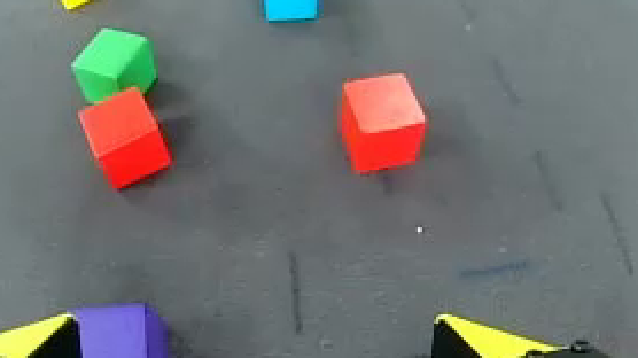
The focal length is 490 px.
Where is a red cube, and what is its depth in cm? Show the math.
Position in the image: (384, 125)
Opposite edges: (373, 78), (392, 166)
Apparent size = √((392 − 373)² + (166 − 78)²) = 90 px
Actual size ≈ 4.0 cm
Depth = focal length × actual size ÷ apparent size = 490 × 4.0 ÷ 90 = 21.8 cm
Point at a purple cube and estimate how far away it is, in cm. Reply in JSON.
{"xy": [125, 336], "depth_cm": 15.1}
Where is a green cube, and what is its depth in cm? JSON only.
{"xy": [113, 65], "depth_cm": 22.8}
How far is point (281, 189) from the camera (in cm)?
21.8
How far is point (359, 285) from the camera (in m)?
0.191
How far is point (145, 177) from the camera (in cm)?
22.4
